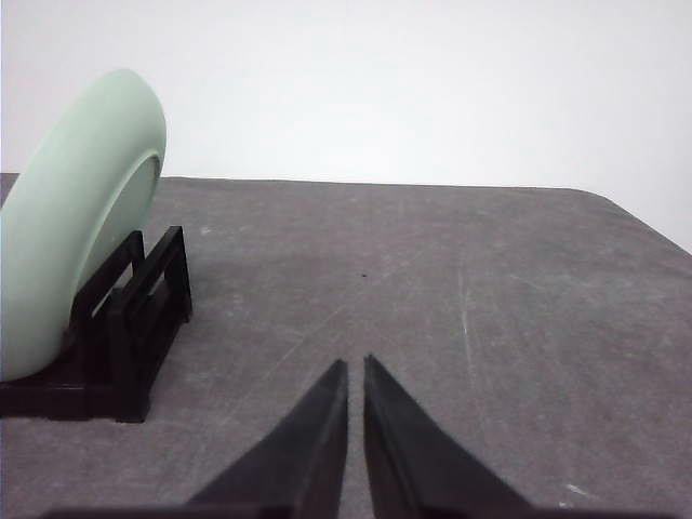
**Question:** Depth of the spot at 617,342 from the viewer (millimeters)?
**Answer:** It's 394 mm away.

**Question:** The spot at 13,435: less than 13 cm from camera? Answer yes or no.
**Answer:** no

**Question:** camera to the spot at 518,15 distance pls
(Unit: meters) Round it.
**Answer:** Somewhere near 0.66 m.

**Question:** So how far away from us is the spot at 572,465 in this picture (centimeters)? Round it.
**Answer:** Close to 28 cm.

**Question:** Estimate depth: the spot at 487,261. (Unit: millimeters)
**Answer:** I'd say 516 mm.

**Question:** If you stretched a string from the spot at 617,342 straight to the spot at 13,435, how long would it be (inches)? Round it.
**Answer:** It comes to 17 in.

